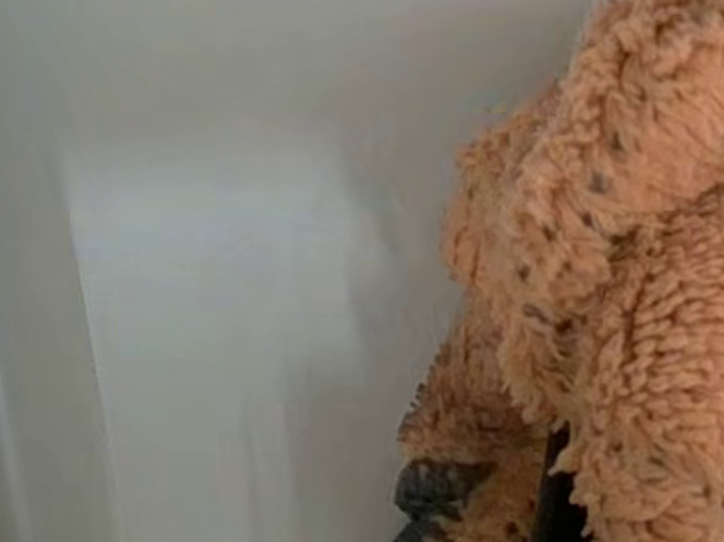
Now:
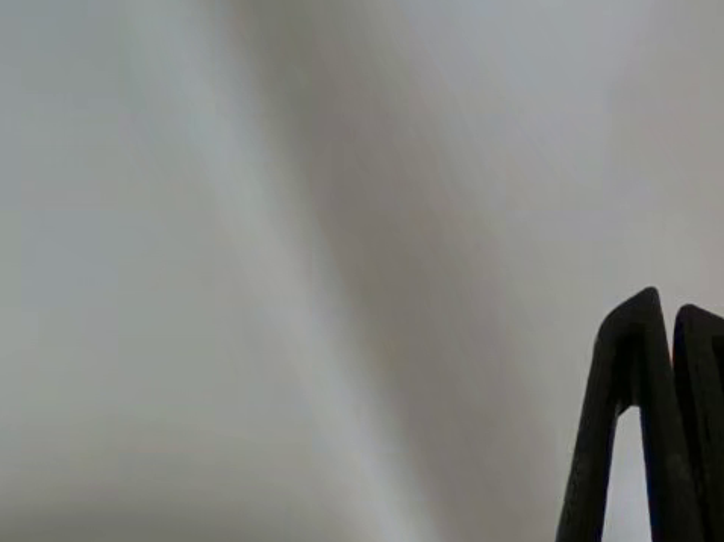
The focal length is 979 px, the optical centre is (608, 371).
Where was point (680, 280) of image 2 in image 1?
out of view
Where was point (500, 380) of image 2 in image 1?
out of view
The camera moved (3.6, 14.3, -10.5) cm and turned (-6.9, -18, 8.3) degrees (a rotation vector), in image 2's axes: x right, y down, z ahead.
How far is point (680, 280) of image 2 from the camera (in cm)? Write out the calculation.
In image 1: out of view, so can't triangulate
Depth ~ 26.7 cm
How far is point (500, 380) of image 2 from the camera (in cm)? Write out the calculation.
In image 1: out of view, so can't triangulate
Depth ~ 28.4 cm
